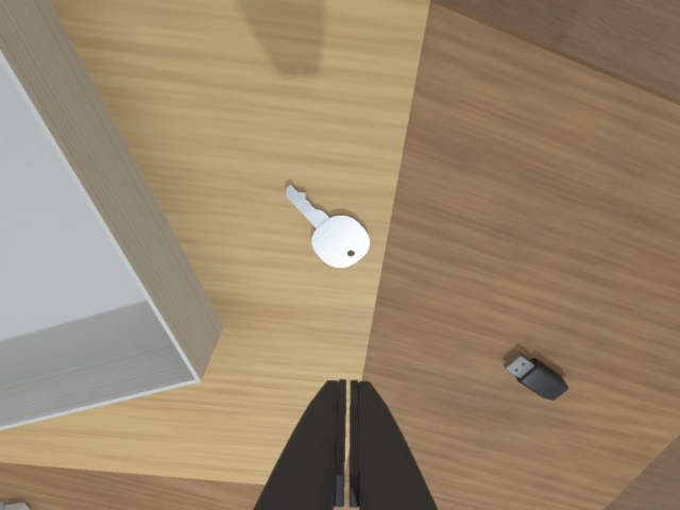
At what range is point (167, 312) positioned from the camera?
195mm

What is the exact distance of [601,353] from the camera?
25.3cm

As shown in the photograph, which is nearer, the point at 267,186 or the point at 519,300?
the point at 267,186

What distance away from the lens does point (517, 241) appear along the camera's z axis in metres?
0.221

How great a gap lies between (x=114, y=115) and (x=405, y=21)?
13.1 cm

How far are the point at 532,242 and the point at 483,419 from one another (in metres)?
0.125

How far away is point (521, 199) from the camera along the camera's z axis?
0.690 ft

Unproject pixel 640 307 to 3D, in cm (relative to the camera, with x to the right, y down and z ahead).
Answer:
(16.3, 2.9, 23.8)

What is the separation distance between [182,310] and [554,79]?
0.195 meters

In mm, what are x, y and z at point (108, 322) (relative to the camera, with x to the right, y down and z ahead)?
(-128, 37, 241)

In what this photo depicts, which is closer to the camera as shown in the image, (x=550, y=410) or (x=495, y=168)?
(x=495, y=168)

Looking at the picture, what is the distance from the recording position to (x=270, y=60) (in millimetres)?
182

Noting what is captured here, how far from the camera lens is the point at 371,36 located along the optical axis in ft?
0.584

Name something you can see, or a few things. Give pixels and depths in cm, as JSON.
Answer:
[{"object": "key", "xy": [332, 232], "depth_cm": 21.4}, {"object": "plug", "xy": [537, 376], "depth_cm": 24.9}]

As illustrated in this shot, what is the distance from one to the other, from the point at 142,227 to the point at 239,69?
0.081 m

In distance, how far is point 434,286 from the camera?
0.765ft

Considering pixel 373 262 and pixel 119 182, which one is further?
pixel 373 262

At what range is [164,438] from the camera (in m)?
0.288
